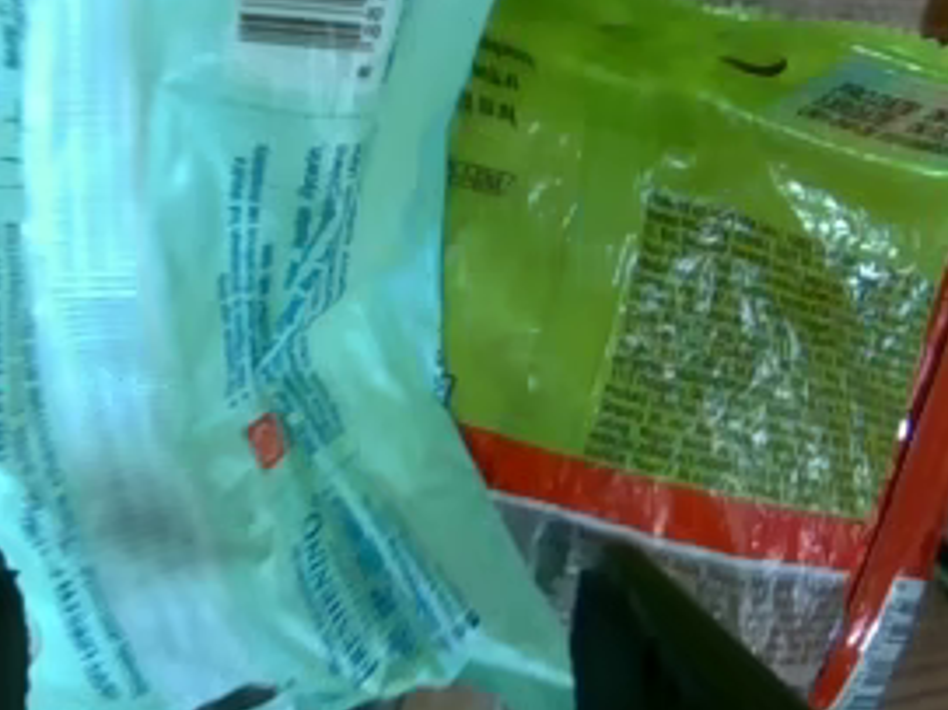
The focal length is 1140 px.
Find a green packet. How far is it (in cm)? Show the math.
Location: (718, 155)
Endpoints: (557, 576), (792, 22)
Size in pixels = √((792 - 557)² + (576 - 22)²) = 602 px
Actual size ≈ 8.2 cm
Depth = focal length × actual size / size in pixels = 1140 × 8.2 / 602 = 15.5 cm
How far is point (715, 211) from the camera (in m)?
0.158
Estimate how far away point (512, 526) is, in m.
0.156
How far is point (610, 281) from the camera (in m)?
0.153
